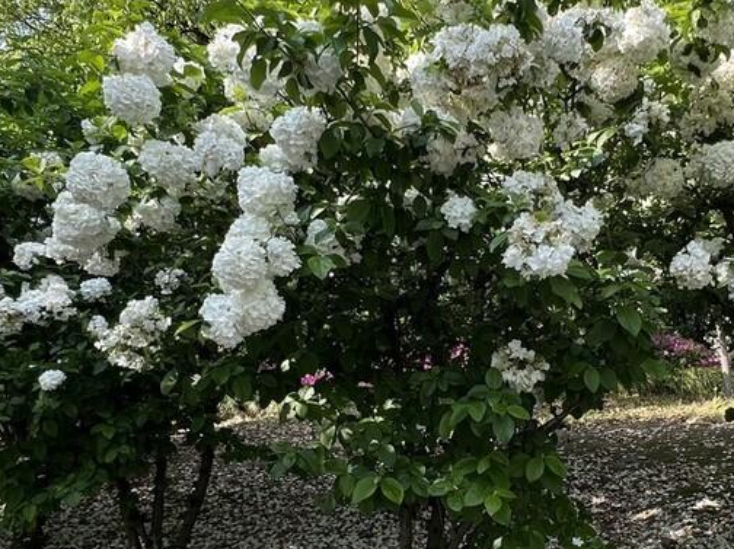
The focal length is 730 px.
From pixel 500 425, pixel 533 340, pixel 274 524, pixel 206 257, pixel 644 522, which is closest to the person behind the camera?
pixel 500 425

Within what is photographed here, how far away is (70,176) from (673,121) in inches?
83.5

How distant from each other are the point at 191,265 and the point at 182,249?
0.13 meters

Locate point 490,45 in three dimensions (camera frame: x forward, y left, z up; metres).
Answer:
(2.16, -0.38, 0.67)

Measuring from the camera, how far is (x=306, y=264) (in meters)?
2.16

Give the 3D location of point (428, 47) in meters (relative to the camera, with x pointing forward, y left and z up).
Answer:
(2.54, -0.24, 0.76)

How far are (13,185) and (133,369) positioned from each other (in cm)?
120

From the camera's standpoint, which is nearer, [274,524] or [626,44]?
[626,44]

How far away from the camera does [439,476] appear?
217cm

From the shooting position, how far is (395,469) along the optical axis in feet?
7.23

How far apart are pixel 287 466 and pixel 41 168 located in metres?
1.80

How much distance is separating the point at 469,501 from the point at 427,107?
125cm

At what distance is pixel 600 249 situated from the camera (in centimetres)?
248

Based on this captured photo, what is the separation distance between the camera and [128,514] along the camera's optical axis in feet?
13.3

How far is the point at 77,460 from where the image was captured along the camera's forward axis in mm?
3678

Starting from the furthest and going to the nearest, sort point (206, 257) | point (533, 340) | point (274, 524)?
point (274, 524) → point (206, 257) → point (533, 340)

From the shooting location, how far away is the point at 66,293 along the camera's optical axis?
3215 mm

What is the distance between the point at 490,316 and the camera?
2568mm

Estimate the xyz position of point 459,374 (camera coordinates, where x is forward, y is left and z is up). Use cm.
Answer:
(233, -31, -33)

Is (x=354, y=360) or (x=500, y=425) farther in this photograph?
(x=354, y=360)

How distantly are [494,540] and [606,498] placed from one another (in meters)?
2.28

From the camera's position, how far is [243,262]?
2143mm

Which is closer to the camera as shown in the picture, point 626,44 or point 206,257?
point 626,44
